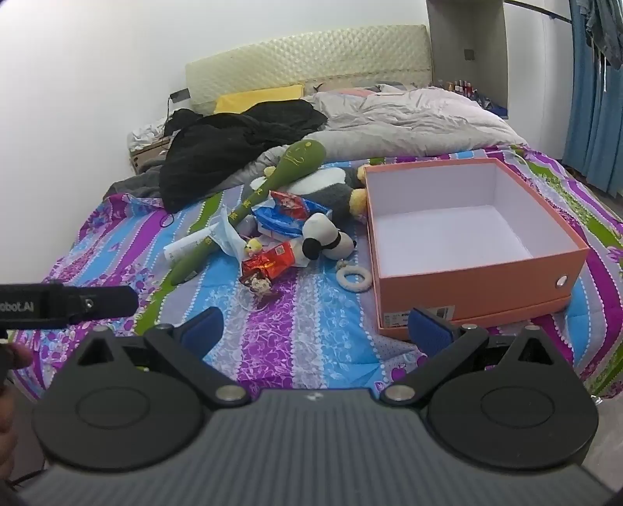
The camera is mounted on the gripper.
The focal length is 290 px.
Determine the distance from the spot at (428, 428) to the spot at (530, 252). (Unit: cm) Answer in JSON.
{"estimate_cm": 53.2}

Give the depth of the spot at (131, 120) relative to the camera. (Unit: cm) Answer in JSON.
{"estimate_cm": 166.4}

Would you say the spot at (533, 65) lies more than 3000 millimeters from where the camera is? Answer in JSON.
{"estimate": false}

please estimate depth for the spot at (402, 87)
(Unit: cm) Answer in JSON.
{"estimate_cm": 158.5}

